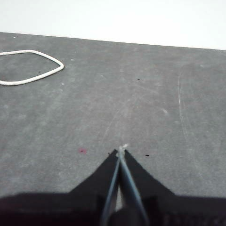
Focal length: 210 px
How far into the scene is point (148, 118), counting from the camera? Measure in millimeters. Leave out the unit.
363
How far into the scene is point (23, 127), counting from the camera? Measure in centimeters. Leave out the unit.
32.3
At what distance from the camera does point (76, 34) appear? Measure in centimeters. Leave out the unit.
70.4
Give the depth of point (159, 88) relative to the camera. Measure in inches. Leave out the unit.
18.0
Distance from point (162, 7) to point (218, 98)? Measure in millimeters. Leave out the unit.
372
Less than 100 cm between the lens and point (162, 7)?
yes
